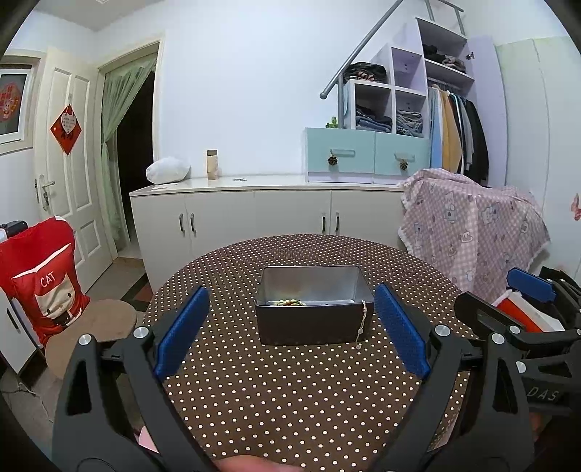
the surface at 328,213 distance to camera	110.1 centimeters.
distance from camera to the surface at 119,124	167.2 centimeters.
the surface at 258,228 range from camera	112.2 centimeters.
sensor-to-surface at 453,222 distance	75.8 centimeters.
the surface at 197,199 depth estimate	106.9 centimeters.
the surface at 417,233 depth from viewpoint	105.4 centimeters.
